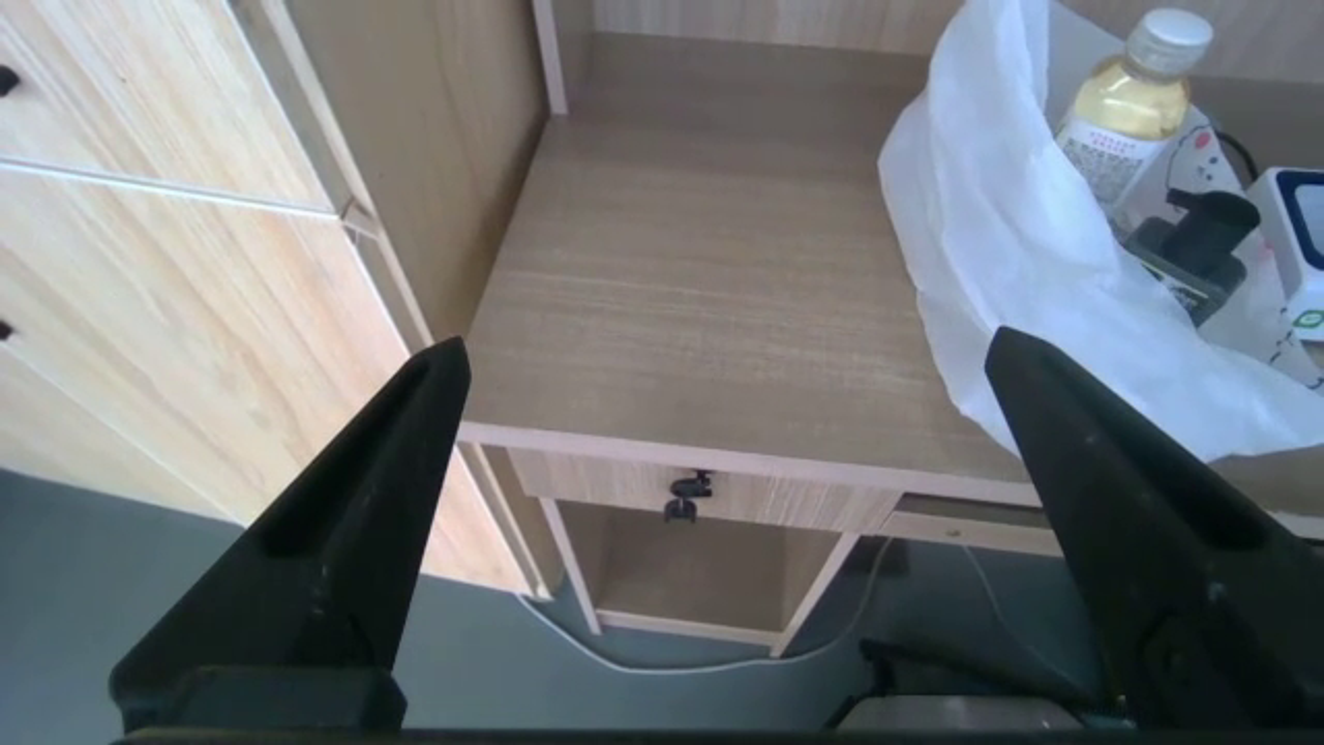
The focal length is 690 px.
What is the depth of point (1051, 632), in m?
1.06
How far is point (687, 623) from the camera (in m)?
0.95
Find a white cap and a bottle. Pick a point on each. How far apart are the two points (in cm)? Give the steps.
White cap: pixel (1169, 40), depth ≈ 38.6 cm
Bottle: pixel (1120, 125), depth ≈ 41.9 cm
Difference across the image ≈ 3.6 cm
Depth difference = 41.9 − 38.6 = 3.3 cm
Straight-line distance = √(difference across the image² + depth difference²) = √(3.6² + 3.3²) = 4.9 cm
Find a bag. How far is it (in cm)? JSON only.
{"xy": [1018, 261], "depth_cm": 40.7}
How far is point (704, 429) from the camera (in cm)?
44.0
